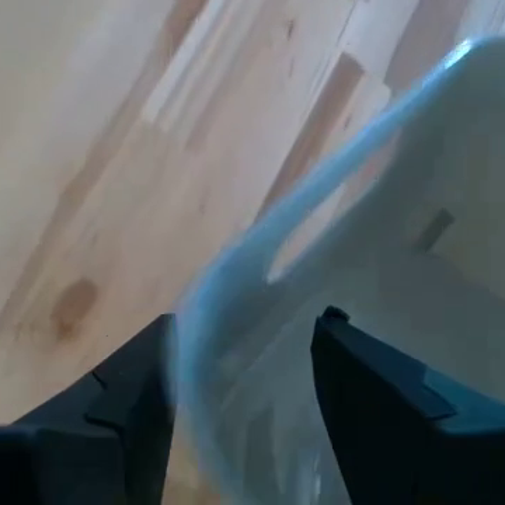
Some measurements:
How much does the wrist need to advance for the fingertips to be even with the white basket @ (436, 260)? No need to be exact. Spell it out. Answer: Seventeen centimetres
Tell me which way, left or right, the TCP should go for the white basket. Answer: Right
